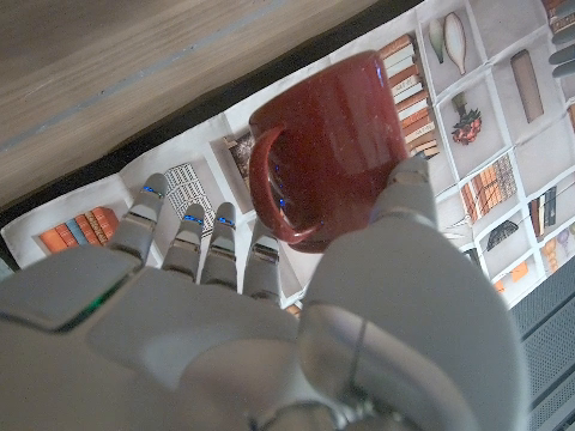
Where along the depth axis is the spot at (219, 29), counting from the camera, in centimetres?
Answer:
28.8 cm
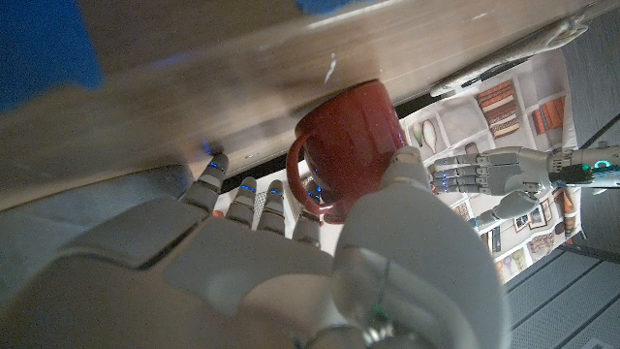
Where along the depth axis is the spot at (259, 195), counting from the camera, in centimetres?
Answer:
70.7 cm
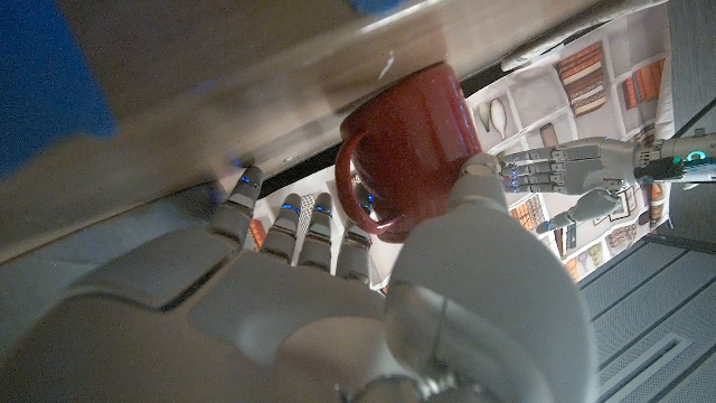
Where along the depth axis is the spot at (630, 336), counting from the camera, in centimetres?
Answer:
137.5 cm
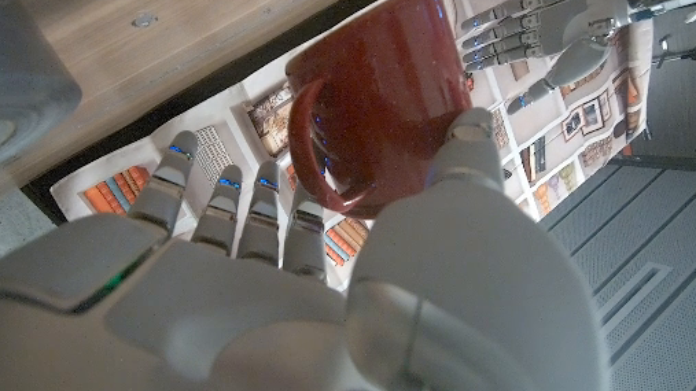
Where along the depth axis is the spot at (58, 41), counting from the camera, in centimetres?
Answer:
17.7 cm
